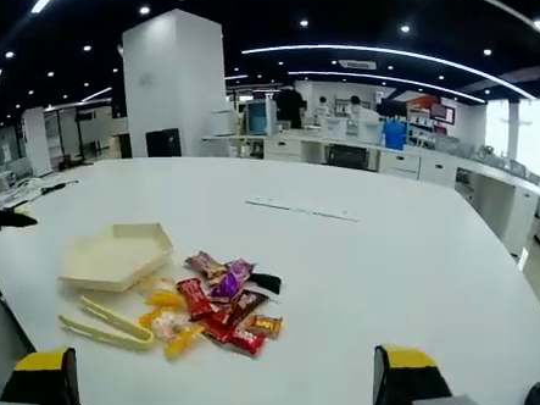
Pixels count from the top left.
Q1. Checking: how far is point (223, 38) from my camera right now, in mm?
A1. 4229 mm

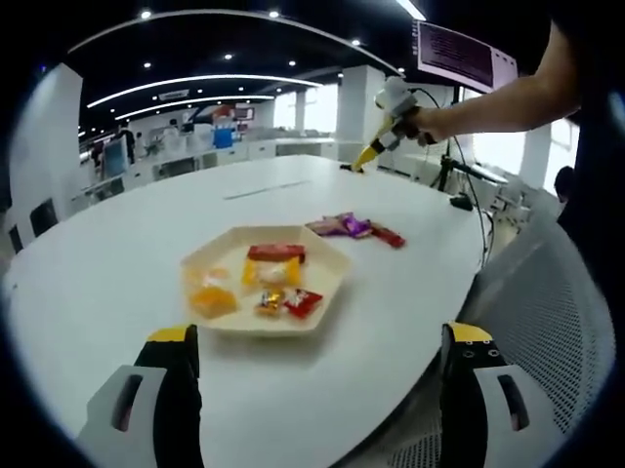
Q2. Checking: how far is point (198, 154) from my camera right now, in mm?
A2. 1922 mm

